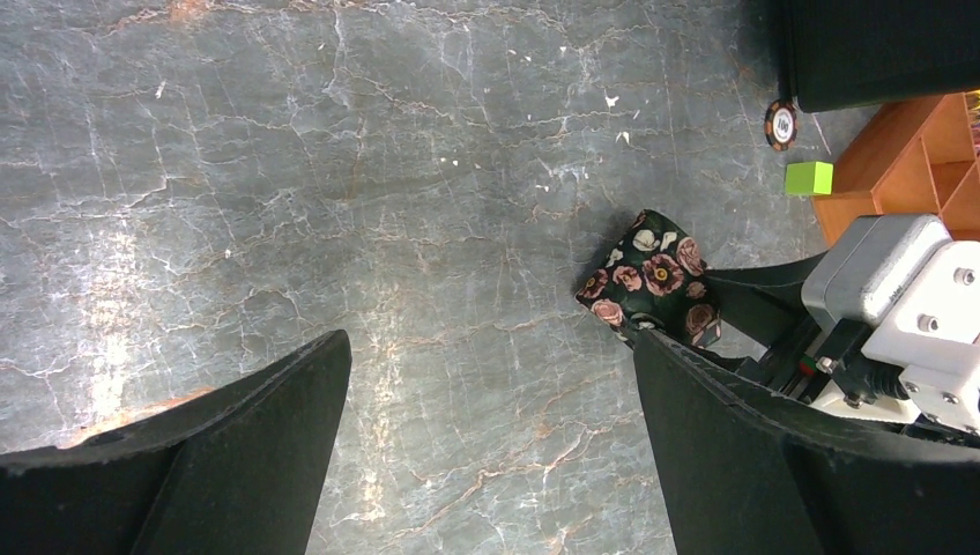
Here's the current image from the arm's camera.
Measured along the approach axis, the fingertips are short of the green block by 0.235 m.
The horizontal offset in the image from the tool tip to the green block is 0.253 m right.
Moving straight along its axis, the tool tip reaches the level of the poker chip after 0.273 m.
